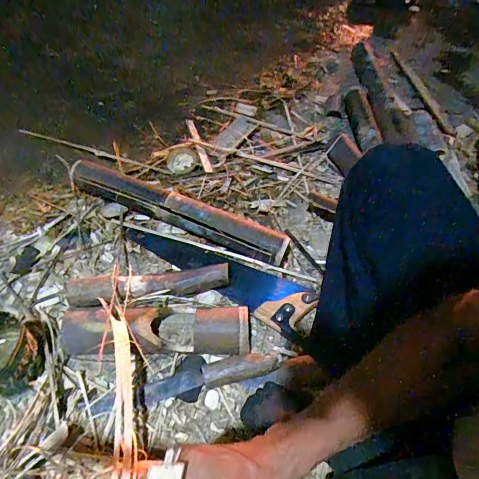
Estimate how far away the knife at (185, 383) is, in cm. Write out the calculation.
Edges: (90, 406), (278, 356)
True size across the view: about 32.2 cm
Size in pixels = sqrt((278 - 90)^2 + (406 - 356)^2) = 195 px
Focal length: about 370 px
Distance from the camera = focal length * true size / size in pixels = 370 * 32.2 / 195 = 61.1 cm
